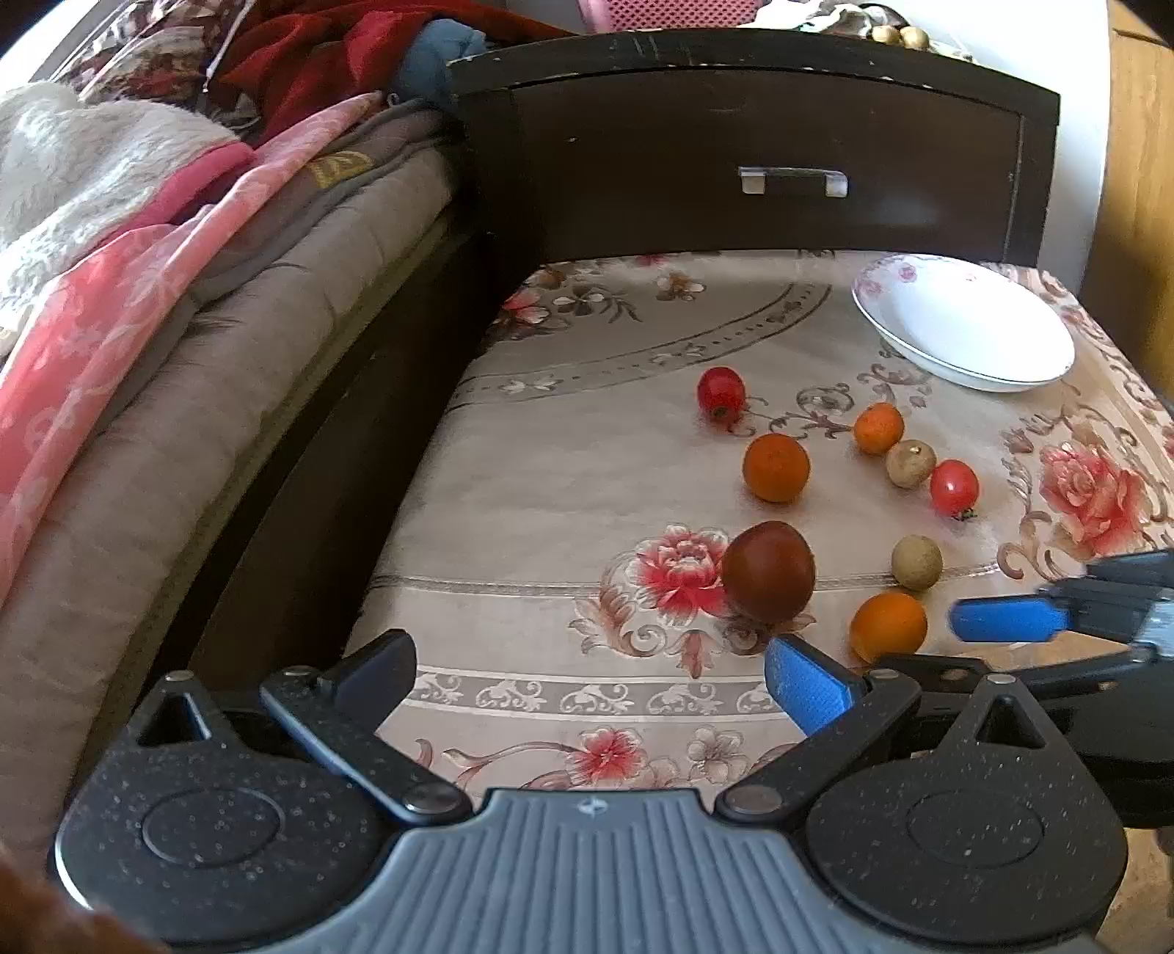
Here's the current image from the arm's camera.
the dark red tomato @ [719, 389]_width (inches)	1.1
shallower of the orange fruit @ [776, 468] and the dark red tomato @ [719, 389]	orange fruit
